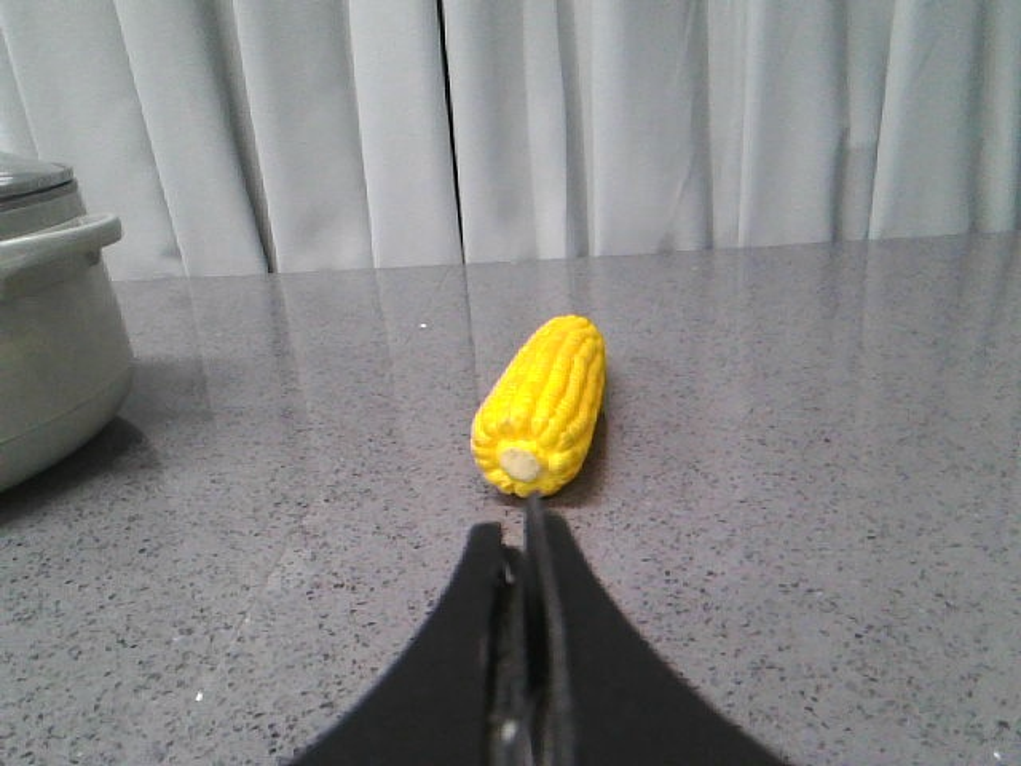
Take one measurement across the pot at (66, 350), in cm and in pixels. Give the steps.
Real size ≈ 14.6 cm
Opposite edges: (66, 166), (66, 454)
Size in pixels = 454 - 166 = 288 px
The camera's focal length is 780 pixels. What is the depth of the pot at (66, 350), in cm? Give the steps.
Distance from the camera = focal length · real size / size in pixels = 780 · 14.6 / 288 = 39.5 cm
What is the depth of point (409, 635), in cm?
26.5
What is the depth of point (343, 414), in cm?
44.6
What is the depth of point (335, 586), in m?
0.294
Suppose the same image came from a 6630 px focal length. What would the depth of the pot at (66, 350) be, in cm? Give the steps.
Distance from the camera = focal length · real size / size in pixels = 6630 · 14.6 / 288 = 336.1 cm
